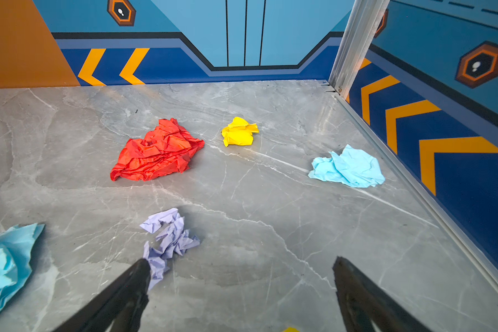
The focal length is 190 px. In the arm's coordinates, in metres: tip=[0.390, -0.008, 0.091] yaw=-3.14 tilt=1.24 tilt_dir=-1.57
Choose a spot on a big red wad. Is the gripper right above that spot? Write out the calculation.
Big red wad: at (157, 152)
Going straight down, the gripper lands at: (237, 301)
Offset right in the image ≈ -0.095 m
Offset up in the image ≈ 0.129 m
Image right, in the arm's axes = (cos(yaw), sin(yaw)) = (cos(-3.14), sin(-3.14)) = (-1.000, -0.002)
Image up, in the arm's axes = (-sin(yaw), cos(yaw)) = (0.002, -1.000)
Move = offset right · image right + offset up · image up = -0.095 · (-1.000, -0.002) + 0.129 · (0.002, -1.000) = (0.095, -0.129) m
New position = tip + move = (0.390, -0.008) + (0.095, -0.129) = (0.485, -0.137) m
Length of the move = √(0.095² + (-0.129)²) = 0.160 m
Lined up (within 0.02 m)? 0.160 ≥ 0.02, so no
